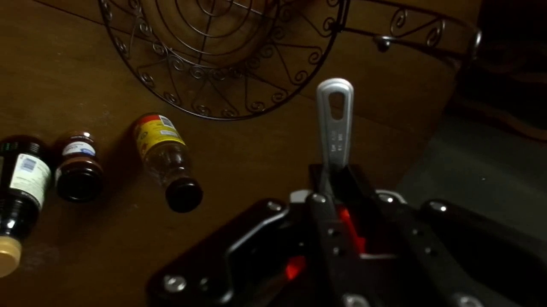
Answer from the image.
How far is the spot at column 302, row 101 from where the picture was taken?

about 25.0 inches

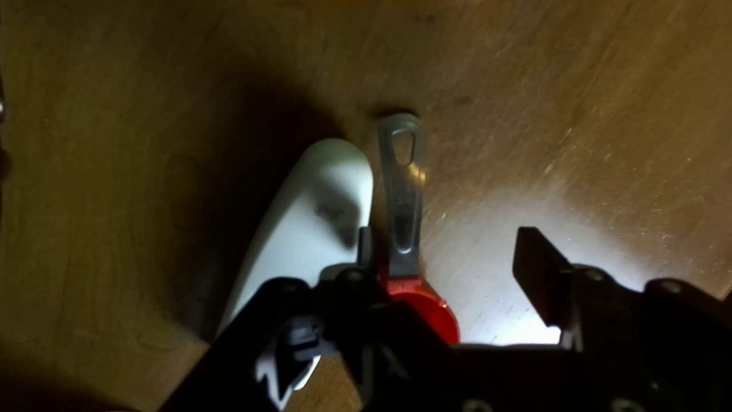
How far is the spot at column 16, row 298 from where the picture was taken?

about 7.3 inches

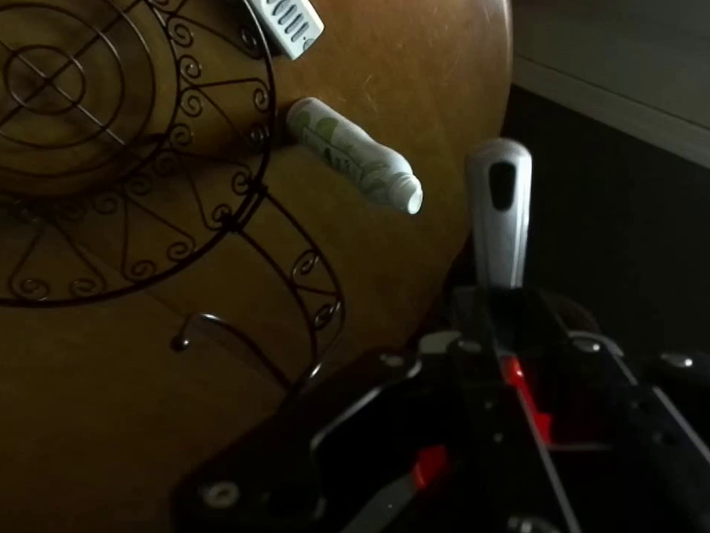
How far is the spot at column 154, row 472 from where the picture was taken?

about 32.2 inches

